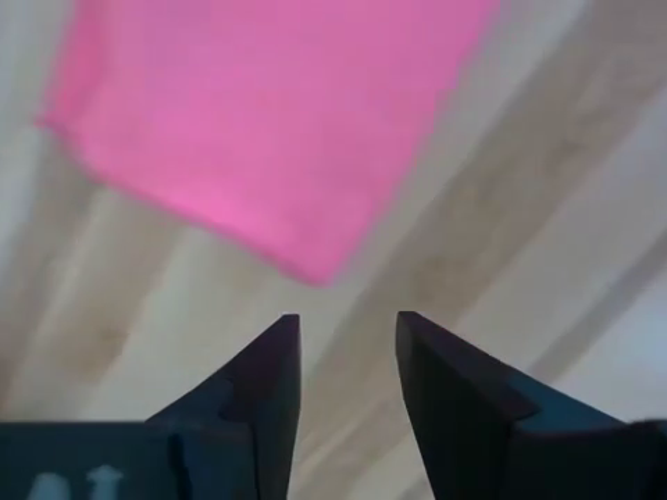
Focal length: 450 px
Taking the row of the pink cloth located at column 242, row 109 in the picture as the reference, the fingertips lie below it.
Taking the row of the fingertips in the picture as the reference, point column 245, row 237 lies above it.
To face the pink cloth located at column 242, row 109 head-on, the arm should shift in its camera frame up.
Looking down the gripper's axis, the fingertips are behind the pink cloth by 10.8 centimeters.
